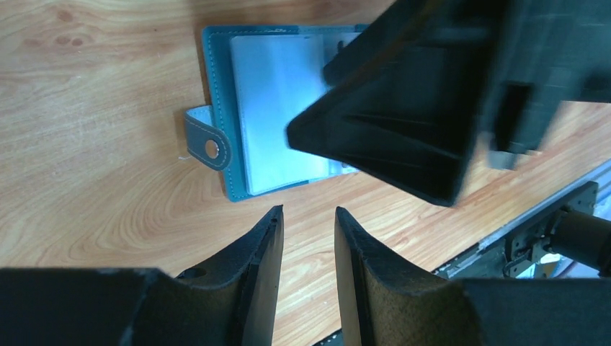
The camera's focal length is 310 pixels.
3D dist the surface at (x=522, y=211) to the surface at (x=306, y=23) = 36 centimeters
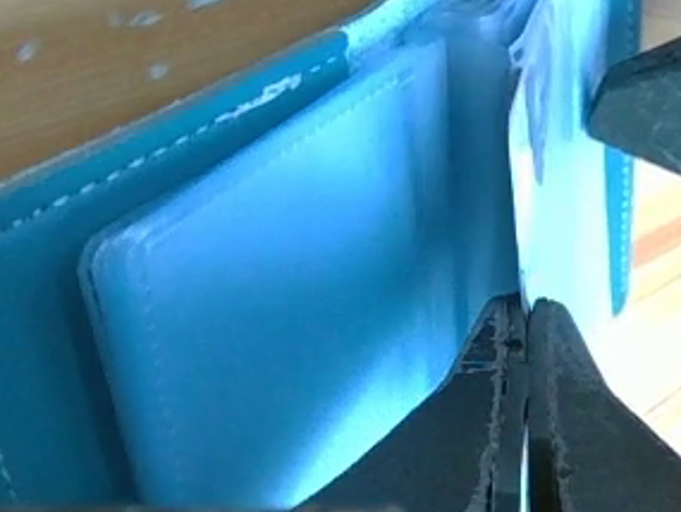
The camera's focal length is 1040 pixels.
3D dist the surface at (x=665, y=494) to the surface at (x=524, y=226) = 11 centimeters
